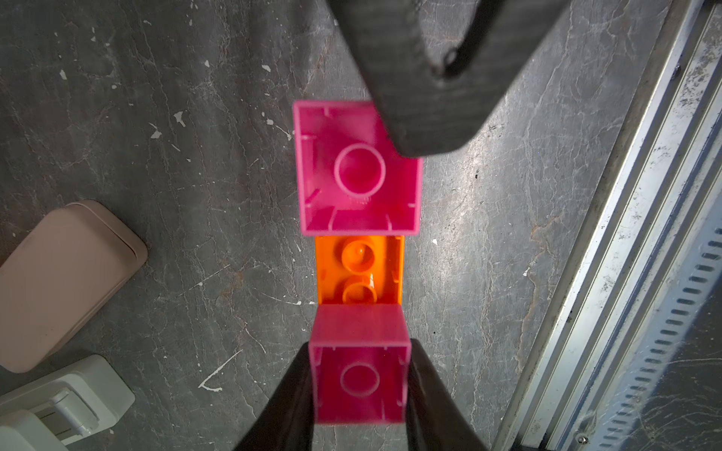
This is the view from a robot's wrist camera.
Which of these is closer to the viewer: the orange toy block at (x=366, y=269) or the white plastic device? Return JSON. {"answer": "orange toy block"}
